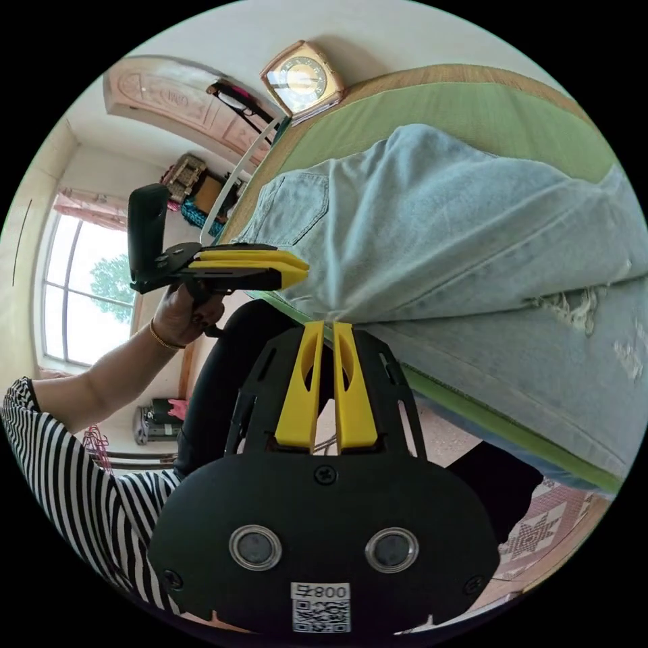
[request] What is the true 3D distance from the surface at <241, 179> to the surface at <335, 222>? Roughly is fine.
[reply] 238 centimeters
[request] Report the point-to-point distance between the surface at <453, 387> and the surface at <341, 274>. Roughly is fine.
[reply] 20 centimeters
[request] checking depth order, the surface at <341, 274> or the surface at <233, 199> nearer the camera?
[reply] the surface at <341, 274>
